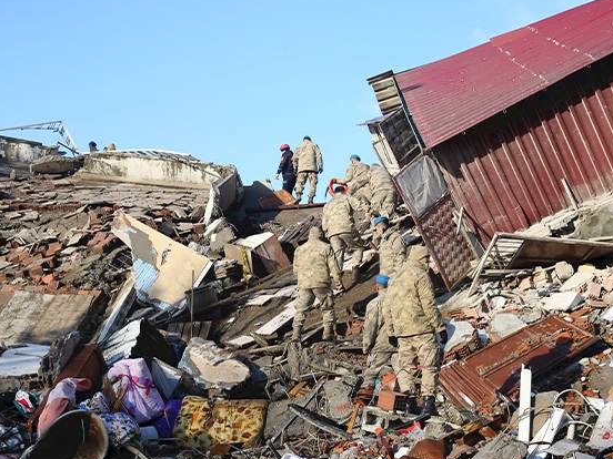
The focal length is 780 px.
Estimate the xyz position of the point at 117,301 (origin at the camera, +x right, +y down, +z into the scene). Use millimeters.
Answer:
(-3003, 1136, 12321)

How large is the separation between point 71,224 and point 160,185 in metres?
3.58

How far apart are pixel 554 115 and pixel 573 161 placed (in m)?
0.70

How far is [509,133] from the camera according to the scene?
36.5ft

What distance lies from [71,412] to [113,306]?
18.0ft

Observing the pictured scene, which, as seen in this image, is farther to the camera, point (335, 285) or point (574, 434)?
point (335, 285)

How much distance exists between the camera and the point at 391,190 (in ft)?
45.0

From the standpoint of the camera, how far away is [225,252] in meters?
13.6

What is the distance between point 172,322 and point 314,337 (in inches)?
100

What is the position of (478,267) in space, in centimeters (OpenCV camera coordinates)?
(232, 52, 1055)

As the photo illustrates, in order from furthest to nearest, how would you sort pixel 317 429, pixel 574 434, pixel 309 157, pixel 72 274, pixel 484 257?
pixel 309 157, pixel 72 274, pixel 484 257, pixel 317 429, pixel 574 434

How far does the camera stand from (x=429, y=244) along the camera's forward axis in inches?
423

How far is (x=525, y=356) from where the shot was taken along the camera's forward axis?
803cm

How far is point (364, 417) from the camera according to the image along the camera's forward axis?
7.55 m

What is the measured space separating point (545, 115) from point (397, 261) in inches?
118

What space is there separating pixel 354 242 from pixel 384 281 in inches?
154

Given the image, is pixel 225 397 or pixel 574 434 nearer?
pixel 574 434

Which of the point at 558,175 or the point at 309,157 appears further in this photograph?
the point at 309,157

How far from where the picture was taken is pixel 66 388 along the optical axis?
26.0 ft

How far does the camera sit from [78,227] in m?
15.4

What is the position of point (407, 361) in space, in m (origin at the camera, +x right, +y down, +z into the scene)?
(1.03, 1.36, 7.97)

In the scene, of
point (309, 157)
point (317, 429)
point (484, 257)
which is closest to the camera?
point (317, 429)

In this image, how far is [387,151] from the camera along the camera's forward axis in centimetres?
1544
